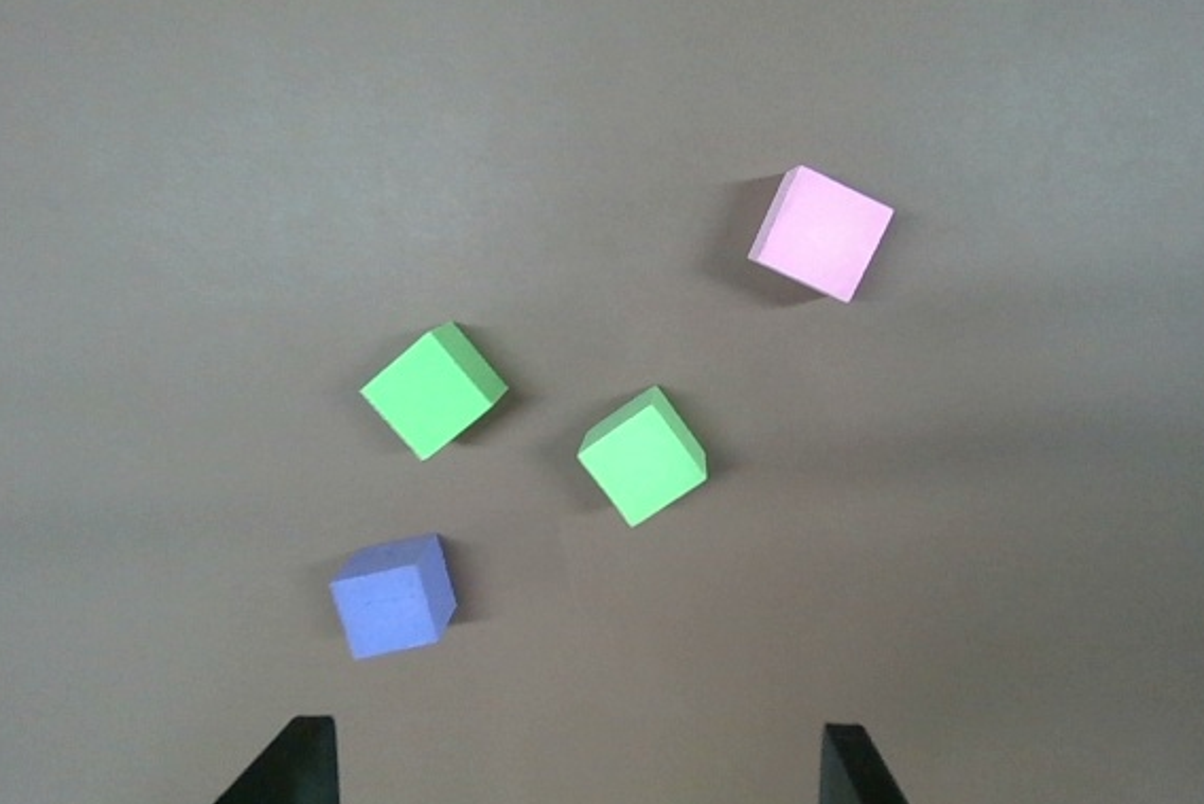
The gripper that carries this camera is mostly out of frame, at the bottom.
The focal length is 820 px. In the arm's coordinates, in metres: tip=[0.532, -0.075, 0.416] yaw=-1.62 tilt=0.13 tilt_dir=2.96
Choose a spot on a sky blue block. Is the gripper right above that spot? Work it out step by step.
Sky blue block: pixel (393, 592)
Going straight down, the gripper lands at: (625, 427)
Offset right in the image ≈ -0.160 m
Offset up in the image ≈ -0.114 m
Image right, in the arm's axes = (cos(yaw), sin(yaw)) = (cos(-1.62), sin(-1.62)) = (-0.049, -0.999)
Image up, in the arm's axes = (-sin(yaw), cos(yaw)) = (0.999, -0.049)
Move = offset right × image right + offset up × image up = -0.160 × (-0.049, -0.999) + (-0.114) × (0.999, -0.049) = (-0.106, 0.165) m
Target = tip + move = (0.532, -0.075) + (-0.106, 0.165) = (0.426, 0.090) m
Length of the move = √((-0.106)² + 0.165²) = 0.196 m
Lined up (within 0.02 m)? 0.196 ≥ 0.02, so no
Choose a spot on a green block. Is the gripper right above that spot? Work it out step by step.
Green block: pixel (641, 455)
Going straight down, the gripper lands at: (625, 427)
Offset right in the image ≈ 0.010 m
Offset up in the image ≈ -0.019 m
Image right, in the arm's axes = (cos(yaw), sin(yaw)) = (cos(-1.62), sin(-1.62)) = (-0.049, -0.999)
Image up, in the arm's axes = (-sin(yaw), cos(yaw)) = (0.999, -0.049)
Move = offset right × image right + offset up × image up = 0.010 × (-0.049, -0.999) + (-0.019) × (0.999, -0.049) = (-0.019, -0.009) m
Target = tip + move = (0.532, -0.075) + (-0.019, -0.009) = (0.513, -0.084) m
Length of the move = √((-0.019)² + (-0.009)²) = 0.021 m
Lined up (within 0.02 m)? 0.021 ≥ 0.02, so no
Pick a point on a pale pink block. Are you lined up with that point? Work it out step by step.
Pale pink block: pixel (821, 234)
Going straight down, the gripper lands at: (625, 427)
Offset right in the image ≈ 0.119 m
Offset up in the image ≈ 0.115 m
Image right, in the arm's axes = (cos(yaw), sin(yaw)) = (cos(-1.62), sin(-1.62)) = (-0.049, -0.999)
Image up, in the arm's axes = (-sin(yaw), cos(yaw)) = (0.999, -0.049)
Move = offset right × image right + offset up × image up = 0.119 × (-0.049, -0.999) + 0.115 × (0.999, -0.049) = (0.109, -0.125) m
Target = tip + move = (0.532, -0.075) + (0.109, -0.125) = (0.641, -0.200) m
Length of the move = √(0.109² + (-0.125)²) = 0.166 m
Lined up (within 0.02 m)? 0.166 ≥ 0.02, so no
